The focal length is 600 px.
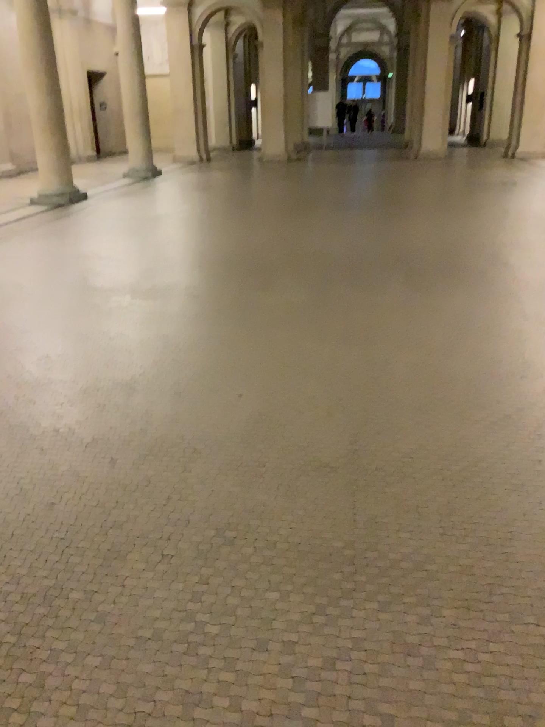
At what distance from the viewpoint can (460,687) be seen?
160 centimetres

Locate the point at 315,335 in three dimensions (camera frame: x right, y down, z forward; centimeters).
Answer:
(29, -14, 399)

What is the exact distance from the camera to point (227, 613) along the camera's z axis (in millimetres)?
1842

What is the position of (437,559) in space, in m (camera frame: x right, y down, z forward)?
(0.56, 0.69, 2.04)

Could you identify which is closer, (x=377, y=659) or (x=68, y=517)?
(x=377, y=659)

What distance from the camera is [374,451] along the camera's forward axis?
2.67 m

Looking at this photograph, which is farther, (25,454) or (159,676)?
(25,454)

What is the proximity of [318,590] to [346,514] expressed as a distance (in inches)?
15.9

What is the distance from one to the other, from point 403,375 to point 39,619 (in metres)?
2.25

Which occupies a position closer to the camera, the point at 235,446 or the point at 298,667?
the point at 298,667

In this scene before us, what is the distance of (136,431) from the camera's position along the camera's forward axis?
2869 mm

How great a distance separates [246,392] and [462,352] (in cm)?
138

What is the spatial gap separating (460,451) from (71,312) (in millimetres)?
3056

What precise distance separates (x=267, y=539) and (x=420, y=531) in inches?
21.9

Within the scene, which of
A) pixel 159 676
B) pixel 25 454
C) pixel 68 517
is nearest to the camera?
pixel 159 676

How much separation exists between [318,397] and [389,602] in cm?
141

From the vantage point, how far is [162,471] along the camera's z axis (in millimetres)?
2555

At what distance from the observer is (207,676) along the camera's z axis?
64.8 inches

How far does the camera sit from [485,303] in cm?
447

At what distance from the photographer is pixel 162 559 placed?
206cm

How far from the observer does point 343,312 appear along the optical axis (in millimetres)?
4379

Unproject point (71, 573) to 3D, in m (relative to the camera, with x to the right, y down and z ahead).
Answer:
(-0.67, 0.73, 2.01)

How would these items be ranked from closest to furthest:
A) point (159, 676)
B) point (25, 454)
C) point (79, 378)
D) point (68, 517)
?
point (159, 676)
point (68, 517)
point (25, 454)
point (79, 378)
